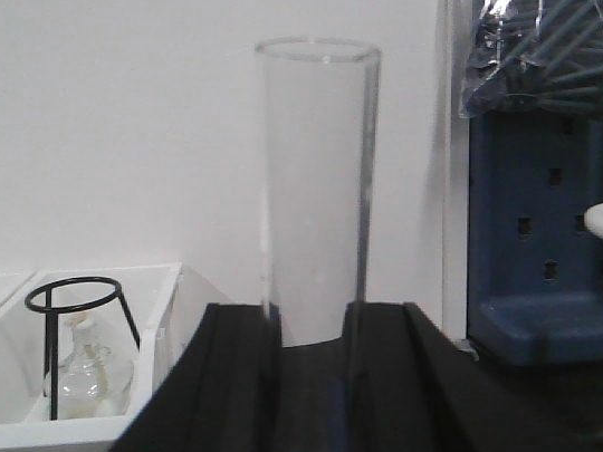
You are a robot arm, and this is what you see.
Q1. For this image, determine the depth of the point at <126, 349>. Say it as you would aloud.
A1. fifty-six centimetres

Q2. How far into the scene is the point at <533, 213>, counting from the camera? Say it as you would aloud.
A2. sixty-five centimetres

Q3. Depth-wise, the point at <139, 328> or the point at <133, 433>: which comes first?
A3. the point at <133, 433>

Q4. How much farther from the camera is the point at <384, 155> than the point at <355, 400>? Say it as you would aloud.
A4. fifty-six centimetres

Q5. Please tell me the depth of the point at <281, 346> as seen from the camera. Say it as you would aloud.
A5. eleven centimetres

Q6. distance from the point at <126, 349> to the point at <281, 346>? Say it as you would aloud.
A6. forty-nine centimetres

